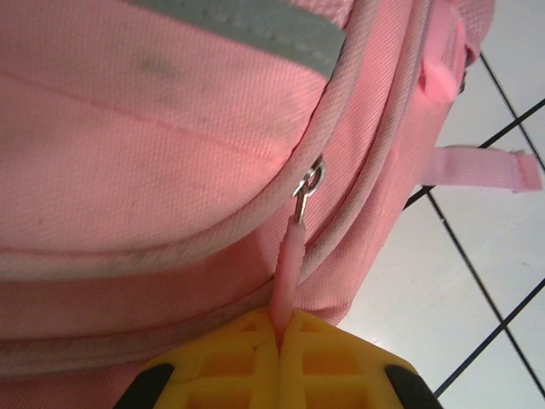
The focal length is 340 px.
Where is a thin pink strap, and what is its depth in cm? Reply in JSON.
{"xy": [455, 166], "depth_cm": 21.6}
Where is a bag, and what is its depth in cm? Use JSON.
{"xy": [133, 227], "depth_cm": 7.6}
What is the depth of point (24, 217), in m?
0.068
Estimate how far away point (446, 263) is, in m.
0.205
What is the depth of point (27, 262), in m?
0.069
